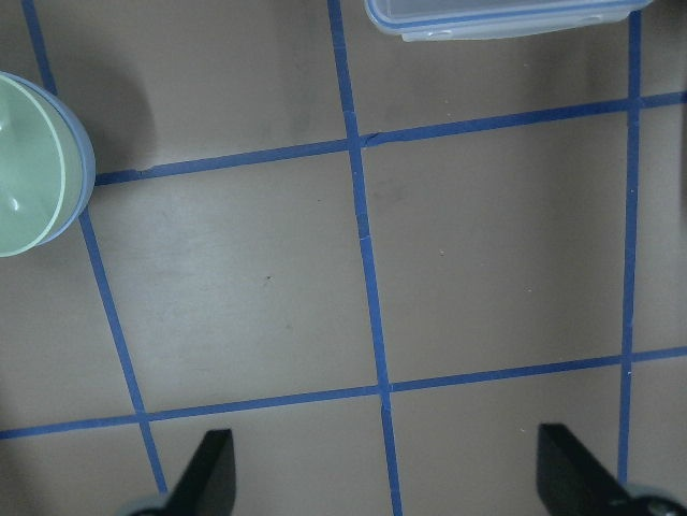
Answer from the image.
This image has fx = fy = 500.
Q1. Report the horizontal and vertical correction that brings the gripper in line with the green bowl near <27, 160>. [centimetres]
A1. left 28.2, then up 11.0

Q2. How far must I push the gripper forward so the fingertips line up with the green bowl near <27, 160>? [centimetres] Leave out the unit.
A2. 27.3

